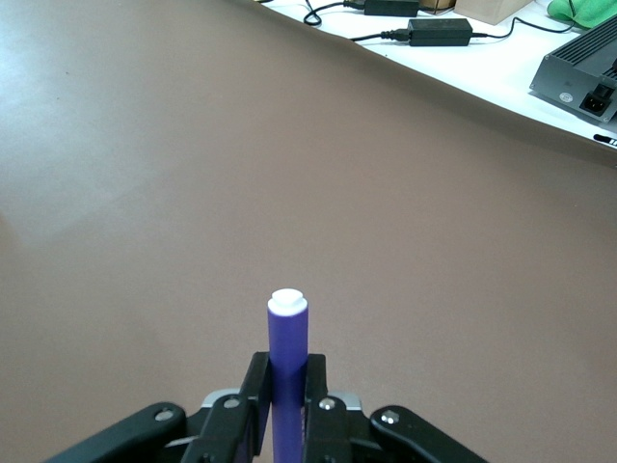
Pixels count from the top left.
pixel [416, 309] further from lens than the purple barrel @ [286, 372]
A: No
B: Yes
B

pixel [72, 417] further from lens than pixel [272, 37]
A: No
B: Yes
A

pixel [184, 22] further from lens than pixel [379, 84]
A: Yes
B: No
A

pixel [461, 427] further from lens than pixel [10, 183]
A: Yes
B: No
B

I'd like to know the distance between the purple barrel @ [286, 372] and pixel [416, 309].
A: 46.9 centimetres
B: 21.7 centimetres
B

If you stretched a string from pixel [10, 183] straight to pixel [379, 84], how long would it be?
A: 50.5 centimetres
B: 7.2 centimetres
C: 26.4 centimetres
D: 13.8 centimetres
A

